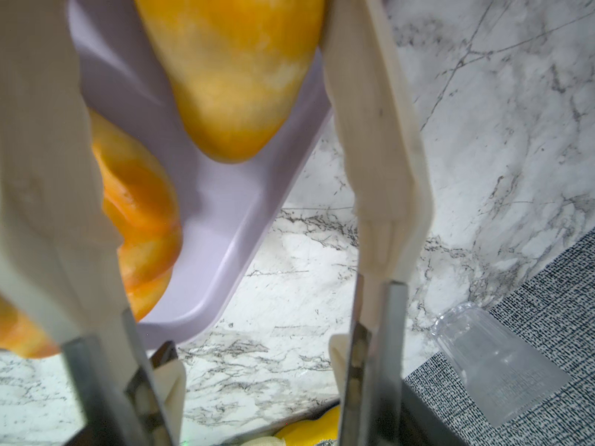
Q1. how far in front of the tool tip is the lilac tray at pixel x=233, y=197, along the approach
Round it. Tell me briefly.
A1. About 2 in, forward only.

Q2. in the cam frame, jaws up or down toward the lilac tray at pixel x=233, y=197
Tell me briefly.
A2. Up, in its own frame.

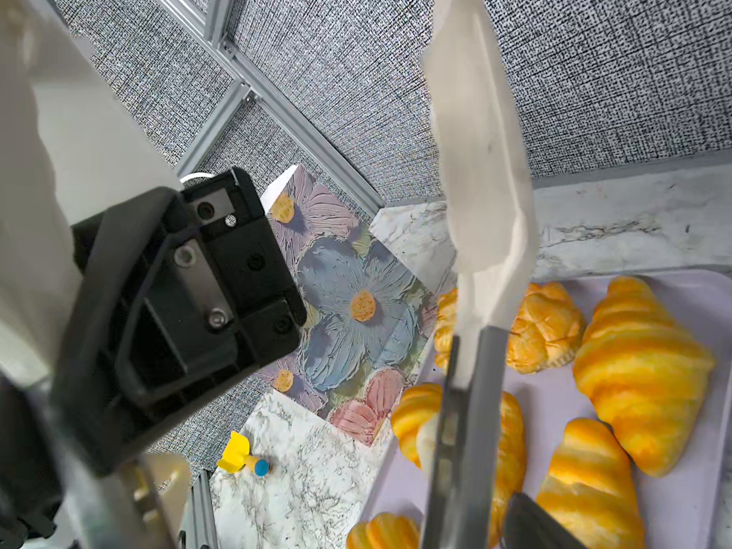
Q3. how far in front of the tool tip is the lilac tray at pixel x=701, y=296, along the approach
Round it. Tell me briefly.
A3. About 7 in, forward only.

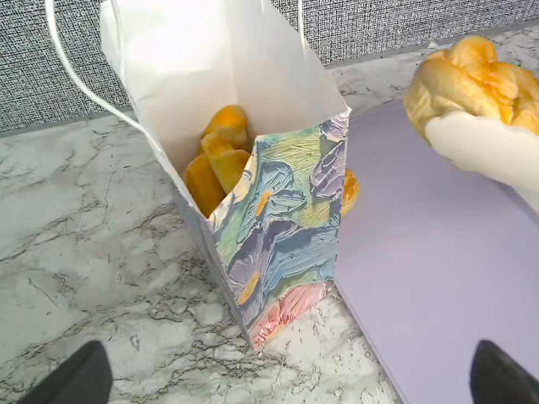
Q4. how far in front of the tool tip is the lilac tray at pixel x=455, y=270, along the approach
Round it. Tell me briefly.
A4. About 10 in, forward only.

